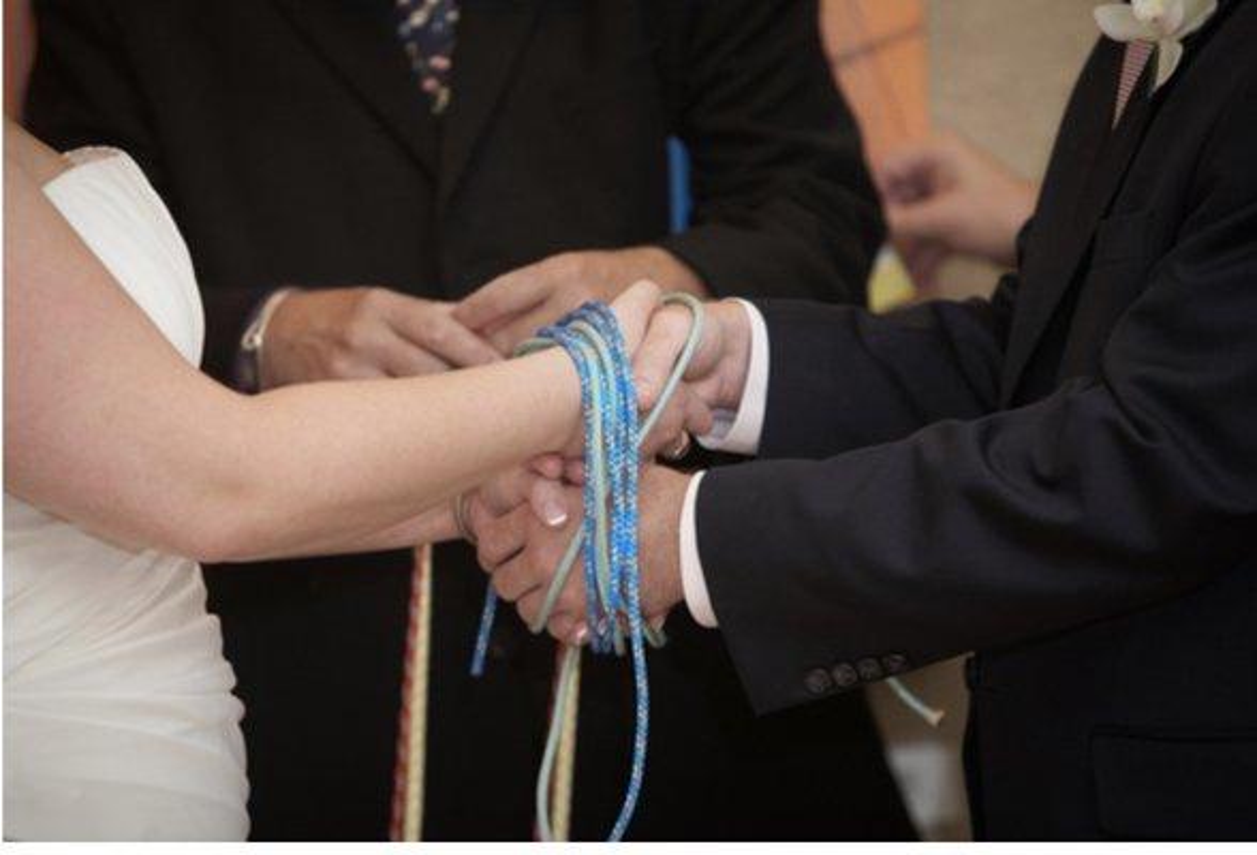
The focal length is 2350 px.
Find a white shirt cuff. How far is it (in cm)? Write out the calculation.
Position in the image: (693, 561)
Endpoints: (691, 479), (700, 625)
Apparent size = √((700 − 691)² + (625 − 479)²) = 146 px
True size ≈ 8.6 cm
Depth = focal length × true size / apparent size = 2350 × 8.6 / 146 = 138.4 cm
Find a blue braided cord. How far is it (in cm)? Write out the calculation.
Position in the image: (606, 511)
Endpoints: (610, 311), (610, 836)
Apparent size = 836 − 311 = 525 px
True size ≈ 30.6 cm
Depth = focal length × true size / apparent size = 2350 × 30.6 / 525 = 137.0 cm
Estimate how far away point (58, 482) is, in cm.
118.4
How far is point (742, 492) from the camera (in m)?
1.36
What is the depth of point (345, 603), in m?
1.50
